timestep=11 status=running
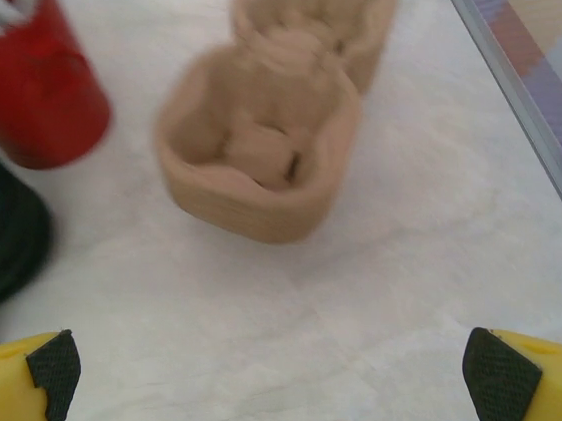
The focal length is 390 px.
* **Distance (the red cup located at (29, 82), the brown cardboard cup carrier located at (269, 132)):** 15 centimetres
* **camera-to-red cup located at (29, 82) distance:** 22 centimetres
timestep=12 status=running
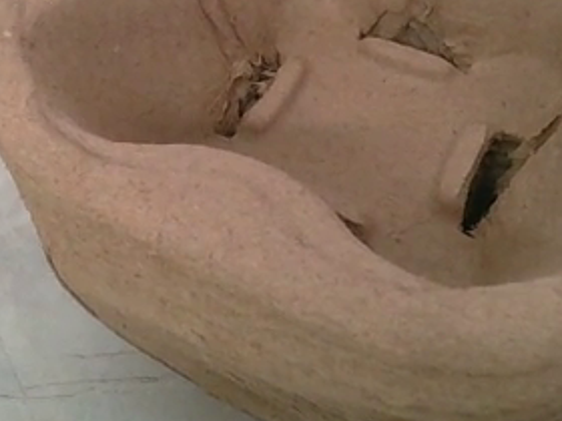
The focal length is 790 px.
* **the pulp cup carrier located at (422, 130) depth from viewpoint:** 14 centimetres
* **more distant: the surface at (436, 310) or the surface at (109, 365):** the surface at (109, 365)
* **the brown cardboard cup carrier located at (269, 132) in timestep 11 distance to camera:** 25 centimetres
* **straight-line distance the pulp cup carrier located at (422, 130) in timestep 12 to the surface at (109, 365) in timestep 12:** 8 centimetres
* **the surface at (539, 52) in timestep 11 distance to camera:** 40 centimetres
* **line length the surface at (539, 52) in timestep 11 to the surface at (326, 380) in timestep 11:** 38 centimetres
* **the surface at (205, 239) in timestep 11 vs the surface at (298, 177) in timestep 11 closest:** the surface at (298, 177) in timestep 11
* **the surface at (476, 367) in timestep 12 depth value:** 8 centimetres
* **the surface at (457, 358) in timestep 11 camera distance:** 24 centimetres
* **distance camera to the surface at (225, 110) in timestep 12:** 14 centimetres
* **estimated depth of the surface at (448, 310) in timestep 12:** 8 centimetres
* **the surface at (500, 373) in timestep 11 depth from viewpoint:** 8 centimetres
